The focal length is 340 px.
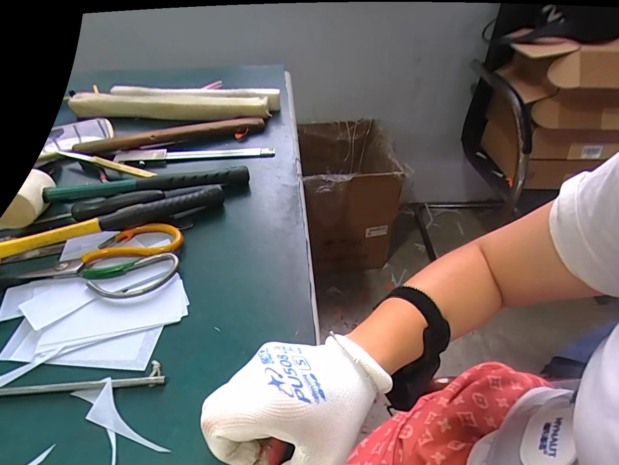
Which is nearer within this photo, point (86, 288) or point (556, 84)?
point (86, 288)

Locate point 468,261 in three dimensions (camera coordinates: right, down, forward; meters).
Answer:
(0.164, 0.030, 0.347)

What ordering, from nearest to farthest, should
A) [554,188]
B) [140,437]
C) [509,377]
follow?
[140,437] < [509,377] < [554,188]

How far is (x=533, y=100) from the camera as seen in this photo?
0.913 meters

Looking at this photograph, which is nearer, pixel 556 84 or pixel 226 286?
pixel 226 286

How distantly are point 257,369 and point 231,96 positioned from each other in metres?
0.507

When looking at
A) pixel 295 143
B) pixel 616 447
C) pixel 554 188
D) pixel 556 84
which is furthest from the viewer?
pixel 554 188

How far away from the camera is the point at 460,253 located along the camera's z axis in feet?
1.189

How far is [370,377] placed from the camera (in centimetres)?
24.2

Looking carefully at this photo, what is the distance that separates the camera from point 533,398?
379 millimetres

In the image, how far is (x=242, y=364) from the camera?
293 millimetres

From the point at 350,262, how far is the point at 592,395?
3.525ft

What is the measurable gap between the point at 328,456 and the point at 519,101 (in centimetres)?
102.9

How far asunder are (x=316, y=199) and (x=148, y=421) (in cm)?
78.9

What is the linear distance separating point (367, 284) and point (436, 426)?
92.6cm

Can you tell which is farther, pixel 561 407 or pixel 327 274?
pixel 327 274

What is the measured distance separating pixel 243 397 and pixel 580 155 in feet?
3.852

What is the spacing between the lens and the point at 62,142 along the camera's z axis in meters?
0.541

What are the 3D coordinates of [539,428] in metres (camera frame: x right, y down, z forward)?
(0.215, 0.184, 0.315)

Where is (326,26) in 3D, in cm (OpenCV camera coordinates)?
(3.6, -43.7, 72.1)

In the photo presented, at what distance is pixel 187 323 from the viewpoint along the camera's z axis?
32.0 cm

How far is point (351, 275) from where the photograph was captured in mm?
1305

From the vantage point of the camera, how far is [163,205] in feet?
1.286
